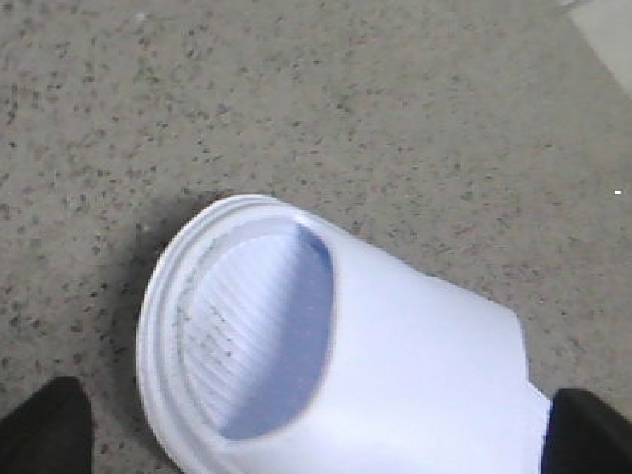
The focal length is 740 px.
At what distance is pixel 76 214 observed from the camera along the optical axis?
0.216 m

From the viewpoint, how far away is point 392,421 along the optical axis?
21.7cm

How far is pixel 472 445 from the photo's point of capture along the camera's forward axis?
22.6 centimetres

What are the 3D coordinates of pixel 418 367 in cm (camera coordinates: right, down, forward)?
(3.1, 4.0, 22.9)

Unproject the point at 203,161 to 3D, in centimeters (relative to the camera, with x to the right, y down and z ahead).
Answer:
(-3.8, -2.6, 25.4)

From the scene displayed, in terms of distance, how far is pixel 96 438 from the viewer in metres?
0.205

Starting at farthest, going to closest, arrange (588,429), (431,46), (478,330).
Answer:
(431,46) → (478,330) → (588,429)

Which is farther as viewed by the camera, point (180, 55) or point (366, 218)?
point (366, 218)

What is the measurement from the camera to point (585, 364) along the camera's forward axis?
1.343 feet

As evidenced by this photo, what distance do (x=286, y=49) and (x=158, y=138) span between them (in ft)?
0.265

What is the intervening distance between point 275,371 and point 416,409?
0.143ft

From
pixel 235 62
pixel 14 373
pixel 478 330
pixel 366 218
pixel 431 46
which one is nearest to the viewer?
pixel 14 373

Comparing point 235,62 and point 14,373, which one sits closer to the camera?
point 14,373

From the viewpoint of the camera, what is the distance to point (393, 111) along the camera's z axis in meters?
0.340

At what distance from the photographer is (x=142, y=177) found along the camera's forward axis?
0.235 m

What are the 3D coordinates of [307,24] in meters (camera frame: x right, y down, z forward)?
(-0.003, -0.089, 0.312)

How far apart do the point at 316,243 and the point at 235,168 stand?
4.3 centimetres

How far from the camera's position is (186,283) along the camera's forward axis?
199mm

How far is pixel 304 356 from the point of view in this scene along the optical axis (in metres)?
0.226

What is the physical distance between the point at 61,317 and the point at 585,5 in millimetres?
443

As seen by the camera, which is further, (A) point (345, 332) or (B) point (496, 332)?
(B) point (496, 332)

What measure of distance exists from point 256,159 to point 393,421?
0.108 m

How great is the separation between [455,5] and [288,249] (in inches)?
8.82
